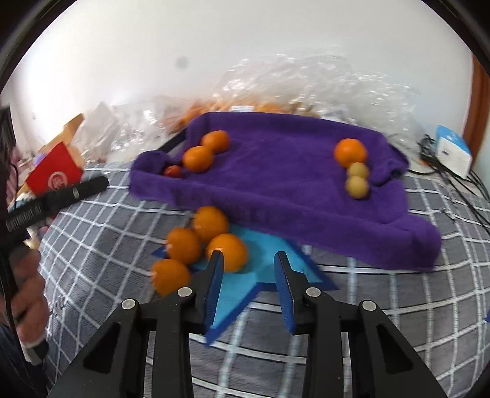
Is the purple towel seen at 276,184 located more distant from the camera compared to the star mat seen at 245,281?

yep

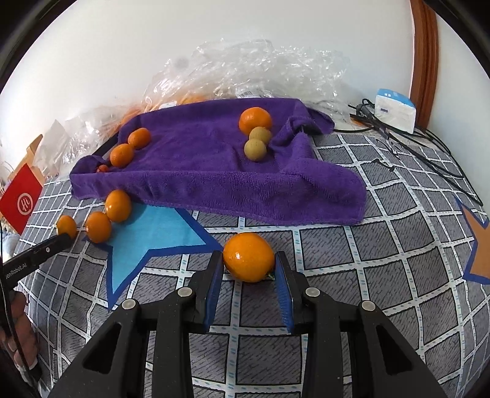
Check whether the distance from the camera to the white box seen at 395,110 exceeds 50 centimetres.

nope

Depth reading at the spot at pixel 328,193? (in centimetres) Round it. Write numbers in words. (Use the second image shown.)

thirteen centimetres

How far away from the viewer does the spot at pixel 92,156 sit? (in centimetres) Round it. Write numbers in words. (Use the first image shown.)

forty centimetres

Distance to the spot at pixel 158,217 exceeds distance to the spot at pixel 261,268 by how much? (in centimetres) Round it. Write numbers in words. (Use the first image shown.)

five centimetres

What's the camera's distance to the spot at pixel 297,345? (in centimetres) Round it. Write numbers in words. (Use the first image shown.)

eleven centimetres

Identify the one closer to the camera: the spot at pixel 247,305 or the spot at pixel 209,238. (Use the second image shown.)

the spot at pixel 247,305

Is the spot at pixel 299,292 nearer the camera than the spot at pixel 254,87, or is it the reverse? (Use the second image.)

the spot at pixel 299,292

